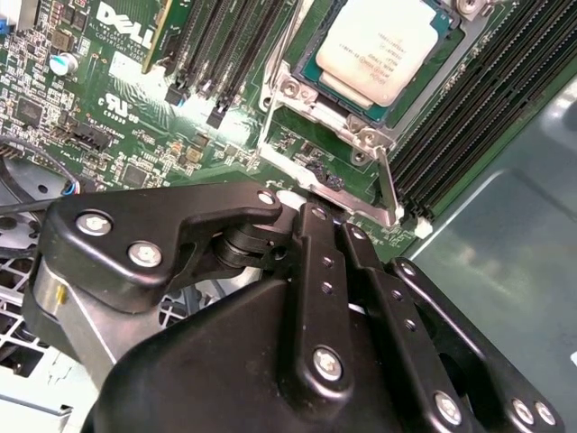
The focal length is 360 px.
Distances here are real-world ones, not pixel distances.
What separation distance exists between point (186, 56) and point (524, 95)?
16.1cm

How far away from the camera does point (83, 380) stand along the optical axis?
16.3 cm

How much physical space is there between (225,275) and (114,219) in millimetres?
41

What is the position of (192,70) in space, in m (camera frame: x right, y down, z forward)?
(-0.043, -0.066, 0.164)

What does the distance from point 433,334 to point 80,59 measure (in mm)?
187

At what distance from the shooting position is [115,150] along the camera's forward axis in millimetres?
191

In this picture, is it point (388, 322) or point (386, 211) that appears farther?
point (386, 211)

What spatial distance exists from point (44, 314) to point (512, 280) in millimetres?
168

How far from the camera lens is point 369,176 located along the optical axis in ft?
0.65

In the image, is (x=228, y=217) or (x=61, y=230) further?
(x=228, y=217)

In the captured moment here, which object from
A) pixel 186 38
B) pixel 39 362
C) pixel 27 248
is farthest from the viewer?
pixel 27 248

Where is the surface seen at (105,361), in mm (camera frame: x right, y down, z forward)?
(-32, 26, 64)

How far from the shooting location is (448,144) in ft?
0.61

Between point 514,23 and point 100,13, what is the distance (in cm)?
18.3

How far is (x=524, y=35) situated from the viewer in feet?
0.52

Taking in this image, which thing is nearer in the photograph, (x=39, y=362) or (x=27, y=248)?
(x=39, y=362)

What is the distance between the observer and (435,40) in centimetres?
15.5

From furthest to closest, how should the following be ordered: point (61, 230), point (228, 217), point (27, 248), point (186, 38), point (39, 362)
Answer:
point (27, 248) → point (39, 362) → point (186, 38) → point (228, 217) → point (61, 230)

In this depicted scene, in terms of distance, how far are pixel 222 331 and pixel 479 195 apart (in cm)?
17.4

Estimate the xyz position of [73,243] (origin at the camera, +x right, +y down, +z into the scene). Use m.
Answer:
(-0.039, 0.005, 0.065)

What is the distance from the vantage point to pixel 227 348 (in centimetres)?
6.4

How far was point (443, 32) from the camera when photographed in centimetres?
15.4

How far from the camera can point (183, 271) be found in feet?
0.31
